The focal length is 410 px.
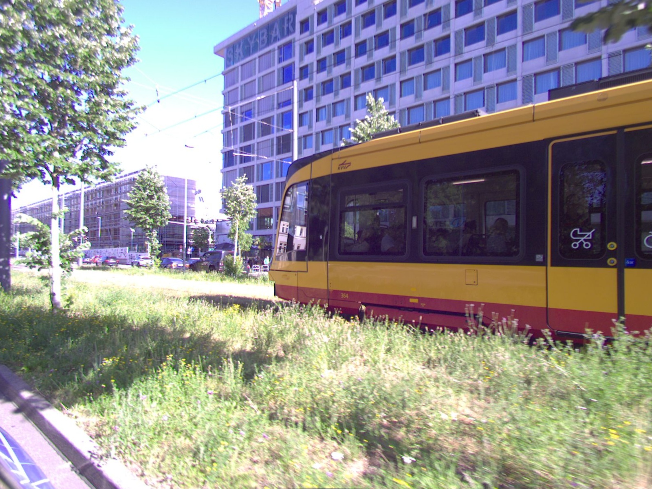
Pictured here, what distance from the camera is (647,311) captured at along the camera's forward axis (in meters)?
4.42

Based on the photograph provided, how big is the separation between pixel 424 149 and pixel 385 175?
0.80 metres

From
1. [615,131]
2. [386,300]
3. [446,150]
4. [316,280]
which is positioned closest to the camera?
[615,131]

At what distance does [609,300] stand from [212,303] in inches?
356

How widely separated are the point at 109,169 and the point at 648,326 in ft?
32.7

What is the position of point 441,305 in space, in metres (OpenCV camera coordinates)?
(1.71, 0.87, 5.96)

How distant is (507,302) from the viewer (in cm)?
536

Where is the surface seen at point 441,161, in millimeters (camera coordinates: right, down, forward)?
(1743, -1220, 6100)

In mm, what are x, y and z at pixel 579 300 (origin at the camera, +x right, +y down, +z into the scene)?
(3030, 653, 4824)

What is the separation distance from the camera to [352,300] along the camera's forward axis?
7.08 metres

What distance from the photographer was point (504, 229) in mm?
5500

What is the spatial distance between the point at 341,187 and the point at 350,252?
118 cm

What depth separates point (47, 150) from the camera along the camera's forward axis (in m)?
7.68

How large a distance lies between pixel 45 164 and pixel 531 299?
8760mm

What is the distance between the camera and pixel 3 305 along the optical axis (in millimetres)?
8451

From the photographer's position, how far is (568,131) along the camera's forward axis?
494cm

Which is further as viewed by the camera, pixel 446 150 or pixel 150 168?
pixel 150 168

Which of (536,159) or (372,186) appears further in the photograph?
(372,186)

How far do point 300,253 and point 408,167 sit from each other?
271cm

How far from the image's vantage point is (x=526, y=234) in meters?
5.25

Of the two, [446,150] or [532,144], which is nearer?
[532,144]

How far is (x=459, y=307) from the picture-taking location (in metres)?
5.79

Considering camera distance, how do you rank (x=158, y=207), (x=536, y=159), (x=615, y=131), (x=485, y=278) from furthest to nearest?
(x=158, y=207)
(x=485, y=278)
(x=536, y=159)
(x=615, y=131)
